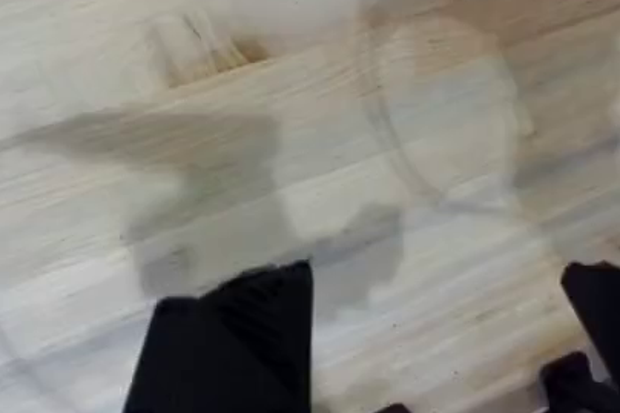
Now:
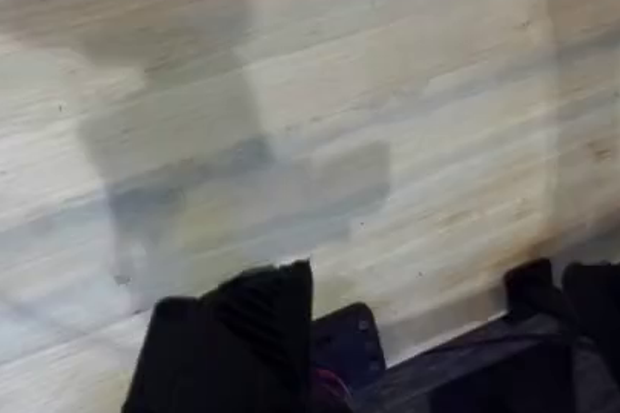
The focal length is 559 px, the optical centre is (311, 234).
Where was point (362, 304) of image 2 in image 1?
[401, 405]
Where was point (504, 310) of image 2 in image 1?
[544, 407]
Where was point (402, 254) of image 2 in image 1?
[436, 353]
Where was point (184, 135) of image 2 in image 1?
[227, 254]
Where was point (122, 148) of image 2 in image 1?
[172, 268]
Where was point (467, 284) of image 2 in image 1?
[503, 381]
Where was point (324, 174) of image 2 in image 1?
[355, 281]
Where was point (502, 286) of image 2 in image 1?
[539, 382]
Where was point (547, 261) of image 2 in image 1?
[581, 355]
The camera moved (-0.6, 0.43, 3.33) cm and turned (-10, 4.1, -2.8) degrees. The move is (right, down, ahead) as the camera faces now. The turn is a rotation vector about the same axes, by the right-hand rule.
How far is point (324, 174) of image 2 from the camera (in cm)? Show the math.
Same point in image 1: (355, 281)
Lens distortion: small
Corrected for the turn = (355, 281) rotated by (10, -4.1, 2.8) degrees = (315, 184)
Shift in y = 184 - 174 = 10 px
Pixels from centre = 184 - 234 = -50 px
Depth = (focal length * move down - pixels from centre * move ahead) / shift = (559 * 0.43 - (-50) * 3.33) / 10 = (240.37 - (-166.5)) / 10 = 406.87 / 10 = 40.7 cm
